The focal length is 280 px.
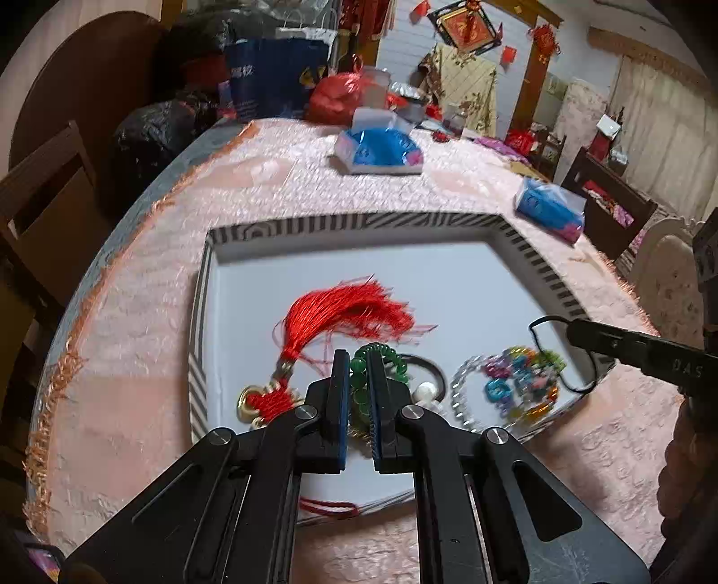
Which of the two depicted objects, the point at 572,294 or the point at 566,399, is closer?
the point at 566,399

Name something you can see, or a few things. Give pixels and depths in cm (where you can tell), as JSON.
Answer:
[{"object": "red tassel charm", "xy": [346, 315], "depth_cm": 21.4}, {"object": "dark hair tie", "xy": [426, 364]}, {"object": "green bead bracelet", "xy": [359, 382]}, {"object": "clear bead strand", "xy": [462, 391]}, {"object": "cord", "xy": [548, 318]}]

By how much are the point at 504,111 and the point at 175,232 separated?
3516mm

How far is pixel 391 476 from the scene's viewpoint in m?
0.137

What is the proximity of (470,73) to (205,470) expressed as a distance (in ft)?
10.511

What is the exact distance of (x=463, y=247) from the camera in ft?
0.974

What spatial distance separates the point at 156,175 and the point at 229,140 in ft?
0.752

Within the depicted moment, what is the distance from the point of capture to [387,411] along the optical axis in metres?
0.082

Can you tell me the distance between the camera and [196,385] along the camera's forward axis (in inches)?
5.13

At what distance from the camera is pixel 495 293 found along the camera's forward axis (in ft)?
0.834

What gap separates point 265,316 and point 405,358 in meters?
0.110

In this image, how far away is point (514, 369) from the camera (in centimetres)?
18.8

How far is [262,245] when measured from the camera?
24.3cm

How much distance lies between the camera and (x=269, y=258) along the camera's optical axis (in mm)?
245

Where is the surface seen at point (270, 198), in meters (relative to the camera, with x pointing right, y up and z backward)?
(-0.107, 0.121, -0.325)

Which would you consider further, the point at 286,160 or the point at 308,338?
the point at 286,160

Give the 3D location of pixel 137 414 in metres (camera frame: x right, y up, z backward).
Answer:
(-0.150, -0.083, -0.132)

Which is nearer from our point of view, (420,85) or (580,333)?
(580,333)
